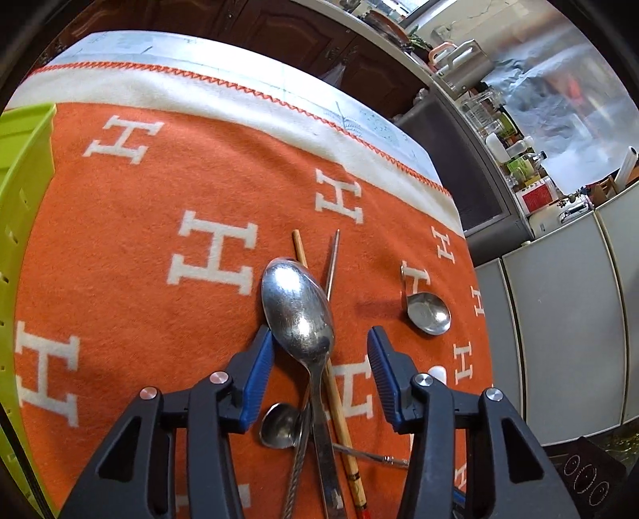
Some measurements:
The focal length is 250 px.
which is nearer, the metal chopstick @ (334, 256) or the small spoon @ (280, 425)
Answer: The small spoon.
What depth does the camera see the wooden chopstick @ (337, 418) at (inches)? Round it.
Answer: 5 in.
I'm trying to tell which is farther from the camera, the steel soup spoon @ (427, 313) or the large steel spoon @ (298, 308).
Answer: The steel soup spoon.
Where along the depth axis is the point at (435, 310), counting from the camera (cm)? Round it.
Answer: 21 cm.
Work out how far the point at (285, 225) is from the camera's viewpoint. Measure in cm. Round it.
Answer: 16 cm.
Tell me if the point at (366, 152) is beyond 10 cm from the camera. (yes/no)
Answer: Yes.
